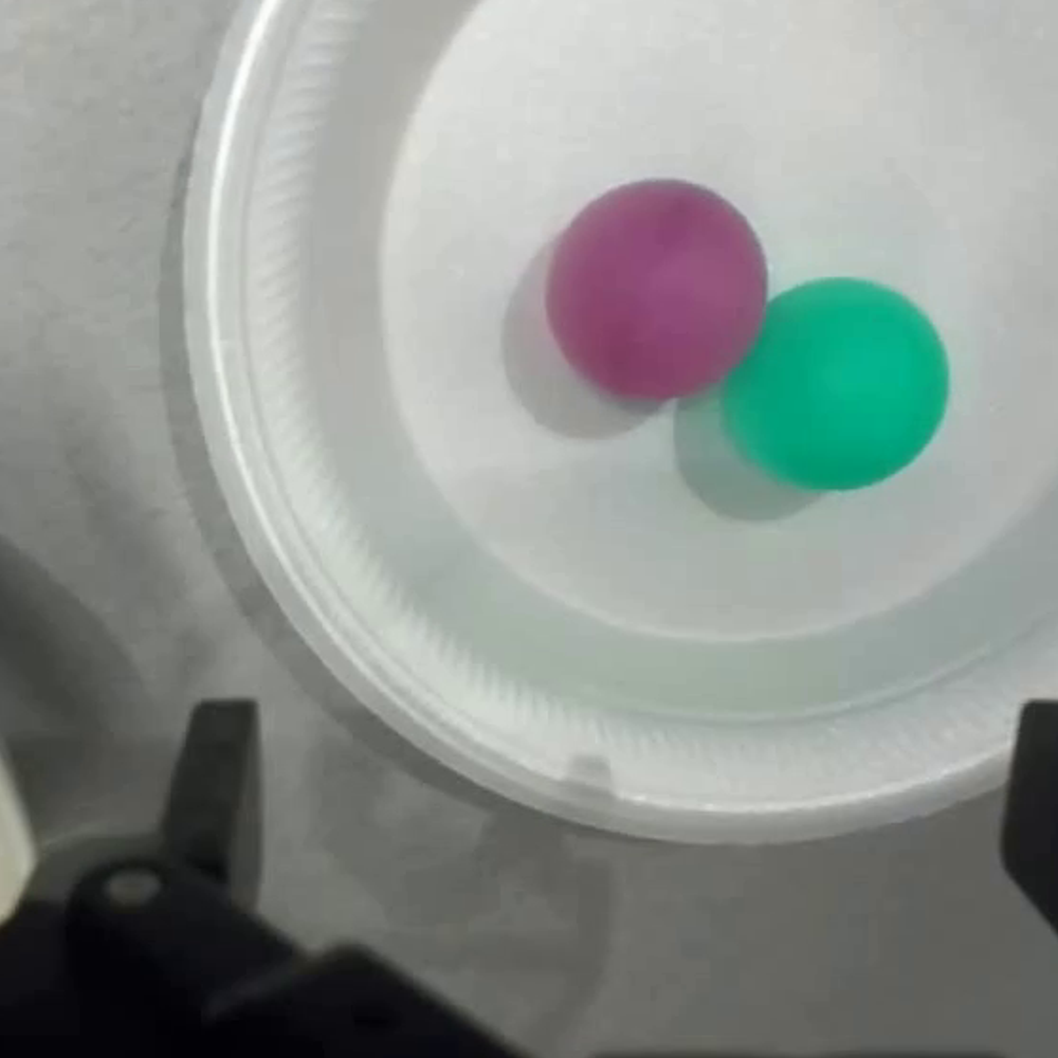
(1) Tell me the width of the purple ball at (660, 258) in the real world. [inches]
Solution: 1.5
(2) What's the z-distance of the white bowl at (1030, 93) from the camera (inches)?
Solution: 10.7
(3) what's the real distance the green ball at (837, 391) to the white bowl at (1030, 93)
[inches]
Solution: 3.0
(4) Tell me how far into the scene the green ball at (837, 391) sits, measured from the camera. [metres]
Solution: 0.253
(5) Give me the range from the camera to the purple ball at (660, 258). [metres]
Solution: 0.236
